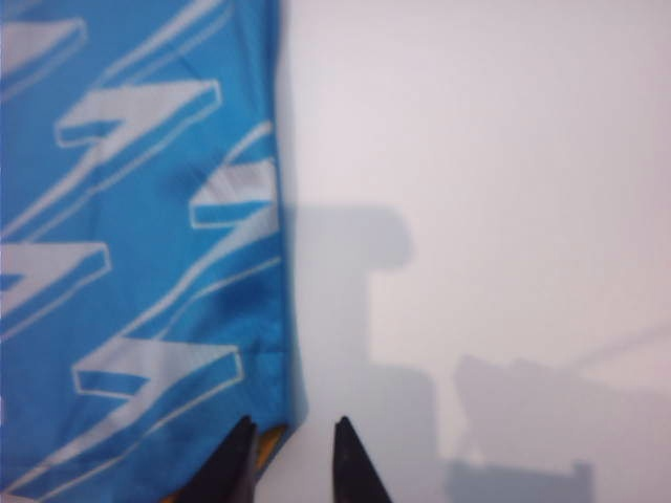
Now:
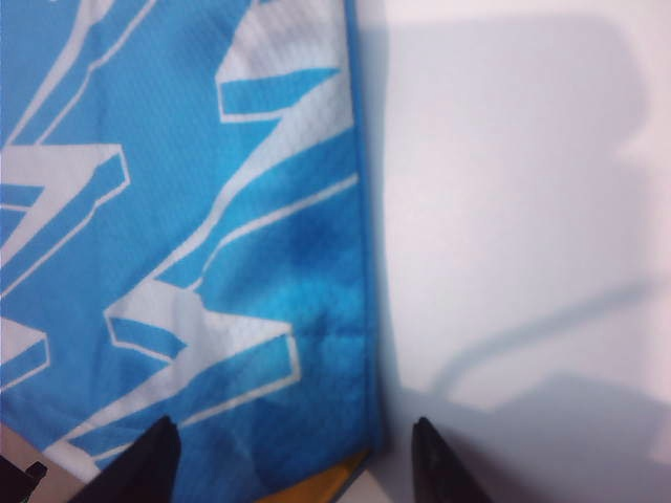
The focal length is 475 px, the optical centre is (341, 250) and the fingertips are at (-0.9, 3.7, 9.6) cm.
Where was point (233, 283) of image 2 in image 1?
[197, 324]
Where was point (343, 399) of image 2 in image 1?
[270, 391]
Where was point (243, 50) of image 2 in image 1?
[212, 188]
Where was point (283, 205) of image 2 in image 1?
[237, 274]
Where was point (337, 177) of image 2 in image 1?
[269, 258]
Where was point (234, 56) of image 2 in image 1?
[205, 191]
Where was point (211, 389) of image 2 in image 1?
[177, 397]
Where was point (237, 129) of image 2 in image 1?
[204, 232]
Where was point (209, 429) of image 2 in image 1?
[173, 429]
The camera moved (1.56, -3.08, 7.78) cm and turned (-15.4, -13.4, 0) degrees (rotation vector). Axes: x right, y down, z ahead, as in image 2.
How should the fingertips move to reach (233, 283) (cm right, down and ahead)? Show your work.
Match in image 1: (197, 324)
Lens distortion: small
Corrected for the turn = (197, 324) rotated by (15.4, 13.4, 0) degrees = (313, 195)
Shift in y = 195 - 283 = -88 px
Pixels from centre = 195 - 250 = -55 px
Depth = (focal length * move down - pixels from centre * move ahead) / shift = (475 * (-3.08) - (-55) * 7.78) / (-88) = (-1463 - (-427.9)) / (-88) = -1035.1 / (-88) = 11.8 cm
Right of the camera = (x - centre x) * depth / focal length = (233 - 341) * 11.8 / 475 = -2.7 cm
Down from the camera = (y - centre y) * depth / focal length = (283 - 250) * 11.8 / 475 = 0.8 cm
Offset = (right, down, depth) - fingertips = (-2.7, 0.8, 11.8) - (-0.9, 3.7, 9.6) = (-1.8, -2.9, 2.2) cm
Between the fingers? no
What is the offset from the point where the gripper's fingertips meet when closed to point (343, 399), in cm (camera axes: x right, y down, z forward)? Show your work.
Match in image 1: (270, 391)
Lens distortion: small
Corrected for the turn = (270, 391) rotated by (15.4, 13.4, 0) degrees = (383, 258)
Shift in y = 258 - 399 = -141 px
Pixels from centre = 258 - 250 = 8 px
Depth = (focal length * move down - pixels from centre * move ahead) / shift = (475 * (-3.08) - 8 * 7.78) / (-141) = (-1463 - 62.24) / (-141) = -1525.24 / (-141) = 10.8 cm
Right of the camera = (x - centre x) * depth / focal length = (343 - 341) * 10.8 / 475 = 0.0 cm
Down from the camera = (y - centre y) * depth / focal length = (399 - 250) * 10.8 / 475 = 3.4 cm
Offset = (right, down, depth) - fingertips = (0.0, 3.4, 10.8) - (-0.9, 3.7, 9.6) = (0.9, -0.3, 1.2) cm
Between the fingers? maybe
